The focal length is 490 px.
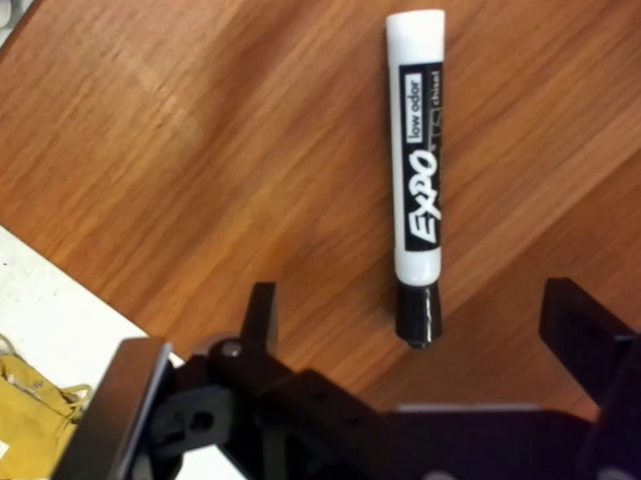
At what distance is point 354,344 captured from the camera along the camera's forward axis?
208mm

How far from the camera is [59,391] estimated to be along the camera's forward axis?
109.6cm

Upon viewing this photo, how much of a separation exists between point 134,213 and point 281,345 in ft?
0.262

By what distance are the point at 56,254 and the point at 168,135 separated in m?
0.067

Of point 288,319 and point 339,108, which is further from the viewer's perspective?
point 288,319

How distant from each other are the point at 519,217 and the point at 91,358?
1.100 m

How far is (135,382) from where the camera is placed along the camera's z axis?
10.0 cm

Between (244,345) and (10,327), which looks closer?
(244,345)

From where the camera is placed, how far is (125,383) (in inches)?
3.93

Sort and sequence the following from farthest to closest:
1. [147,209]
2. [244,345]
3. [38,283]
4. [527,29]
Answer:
[38,283] → [147,209] → [527,29] → [244,345]

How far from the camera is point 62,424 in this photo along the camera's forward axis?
3.555 feet

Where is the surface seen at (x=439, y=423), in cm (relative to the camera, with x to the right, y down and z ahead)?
(2.1, 3.3, 8.8)

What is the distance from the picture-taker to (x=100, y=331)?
1061 millimetres

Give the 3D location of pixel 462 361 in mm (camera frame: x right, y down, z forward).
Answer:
(61, 52, 210)

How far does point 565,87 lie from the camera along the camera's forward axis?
0.173m

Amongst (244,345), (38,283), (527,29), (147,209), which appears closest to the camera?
(244,345)

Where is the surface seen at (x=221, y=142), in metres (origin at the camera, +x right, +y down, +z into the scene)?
(-0.036, -0.036, 0.180)

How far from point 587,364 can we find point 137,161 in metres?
0.162

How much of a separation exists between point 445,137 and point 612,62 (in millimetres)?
62

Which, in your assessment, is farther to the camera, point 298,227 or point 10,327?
point 10,327

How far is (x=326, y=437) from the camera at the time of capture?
82 millimetres

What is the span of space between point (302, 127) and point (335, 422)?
0.119 metres

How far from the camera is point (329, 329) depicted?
0.674 feet
